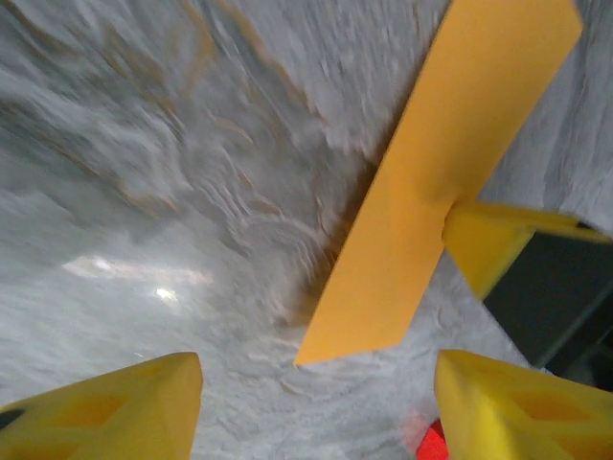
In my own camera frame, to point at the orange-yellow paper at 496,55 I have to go up.
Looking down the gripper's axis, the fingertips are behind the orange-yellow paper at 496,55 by 4 in.
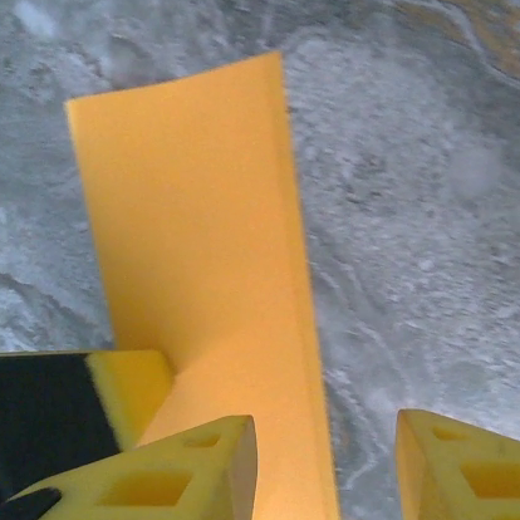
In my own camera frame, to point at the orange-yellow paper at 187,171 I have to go up.
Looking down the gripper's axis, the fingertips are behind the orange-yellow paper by 4 in.
